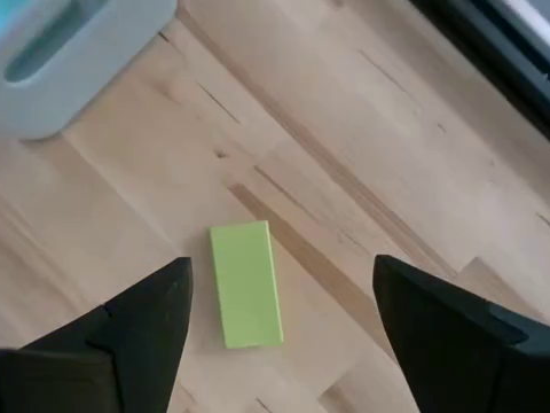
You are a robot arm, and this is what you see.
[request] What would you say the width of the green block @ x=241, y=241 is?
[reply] That'd be about 28 millimetres.
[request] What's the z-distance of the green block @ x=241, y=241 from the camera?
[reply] Approximately 184 millimetres.
